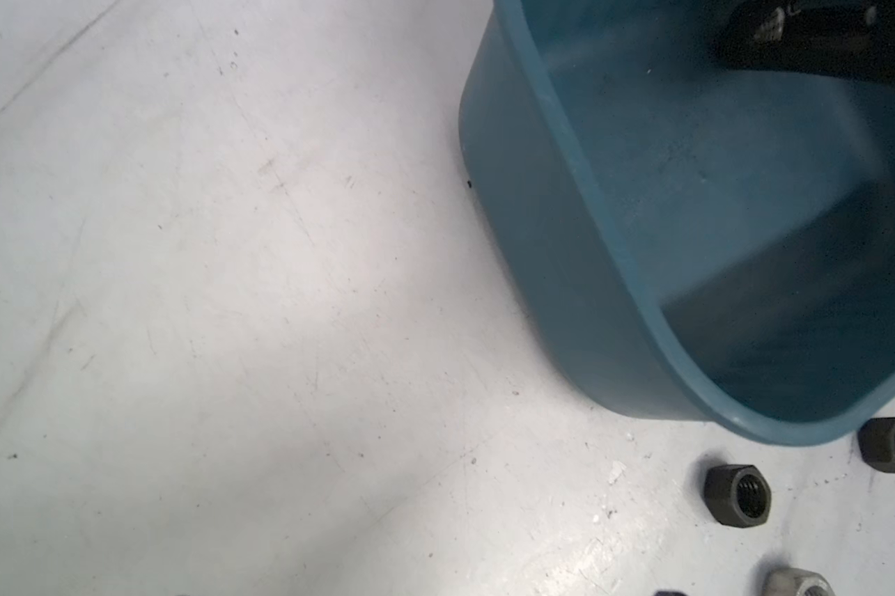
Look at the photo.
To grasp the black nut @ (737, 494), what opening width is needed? 2.6 cm
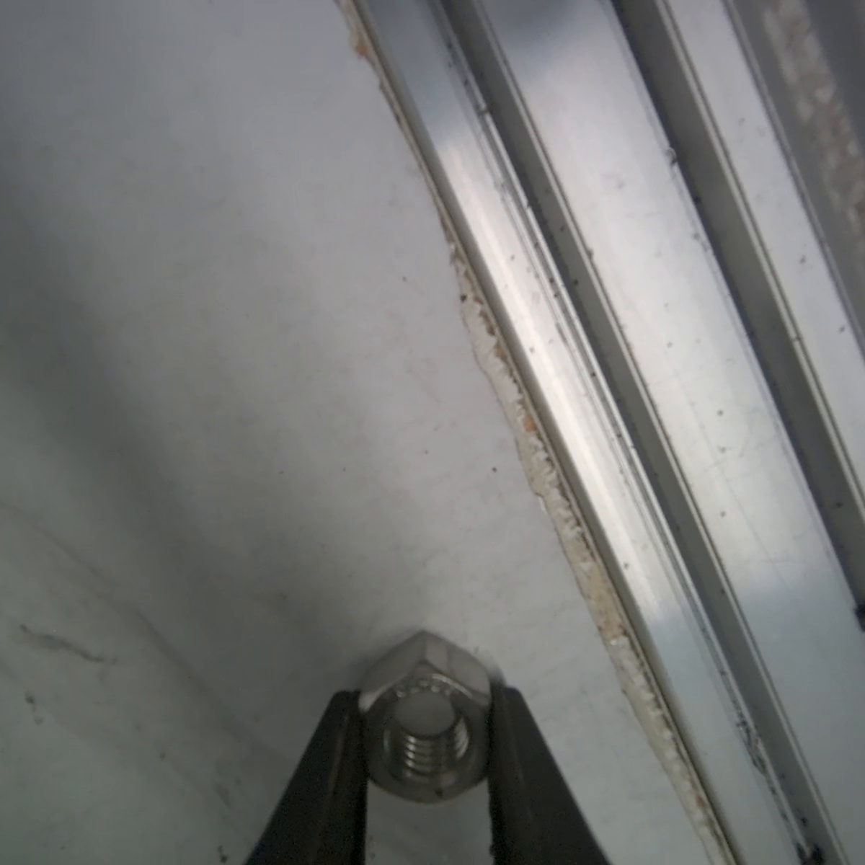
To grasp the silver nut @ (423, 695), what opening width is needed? 2.2 cm
